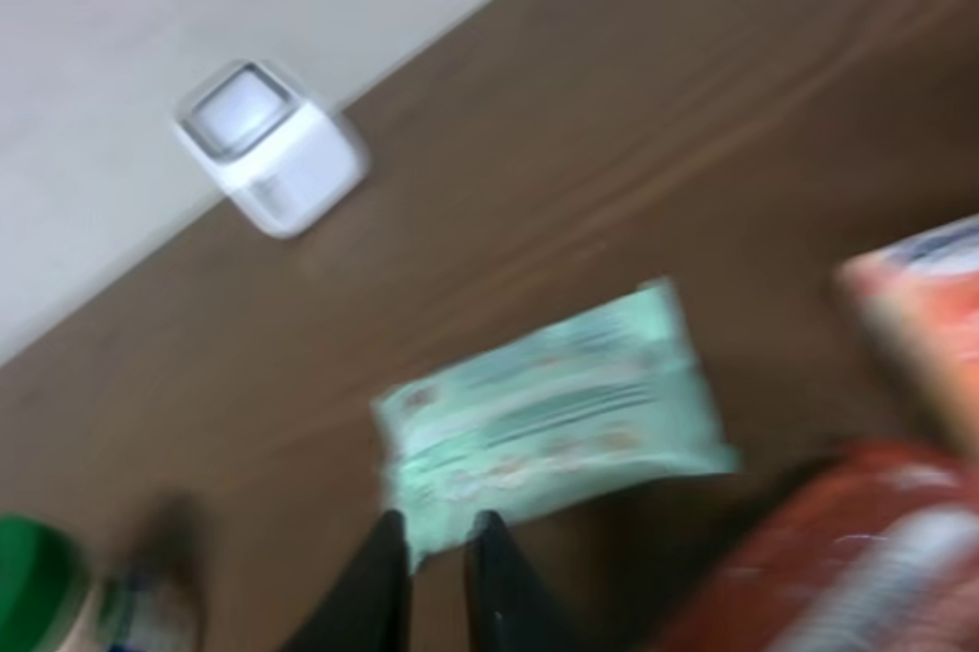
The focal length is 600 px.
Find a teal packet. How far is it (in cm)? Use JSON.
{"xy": [569, 416], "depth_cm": 20.2}
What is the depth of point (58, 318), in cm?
56.7
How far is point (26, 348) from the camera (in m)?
0.562
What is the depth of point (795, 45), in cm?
29.5
